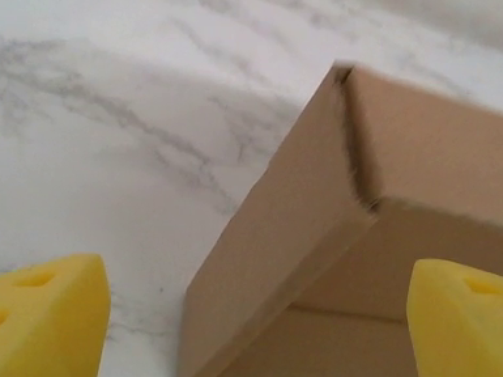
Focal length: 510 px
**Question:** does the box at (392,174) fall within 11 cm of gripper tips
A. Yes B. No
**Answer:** A

